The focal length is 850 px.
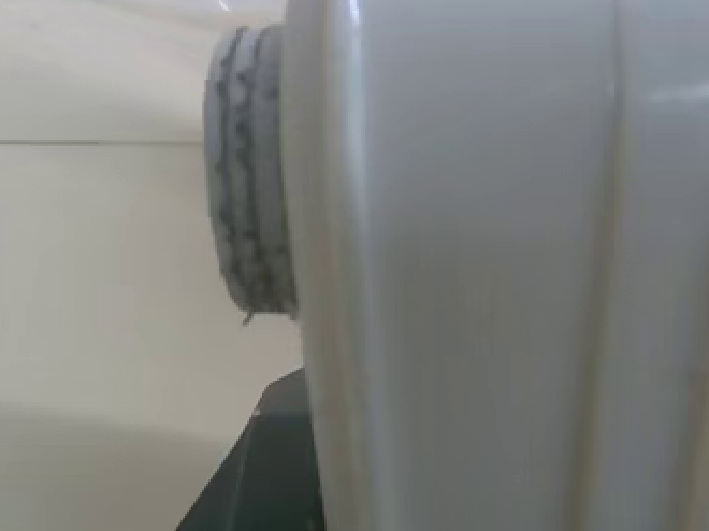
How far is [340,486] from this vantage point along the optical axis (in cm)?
5.8

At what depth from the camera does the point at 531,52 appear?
5.9 cm

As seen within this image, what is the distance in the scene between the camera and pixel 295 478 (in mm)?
67

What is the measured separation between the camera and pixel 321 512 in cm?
6.3

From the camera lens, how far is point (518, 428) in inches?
2.26

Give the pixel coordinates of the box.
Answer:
[546,345]

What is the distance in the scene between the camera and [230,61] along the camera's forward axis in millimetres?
65

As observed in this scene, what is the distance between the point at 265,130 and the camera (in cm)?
6.3

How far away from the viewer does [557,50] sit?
0.193 ft
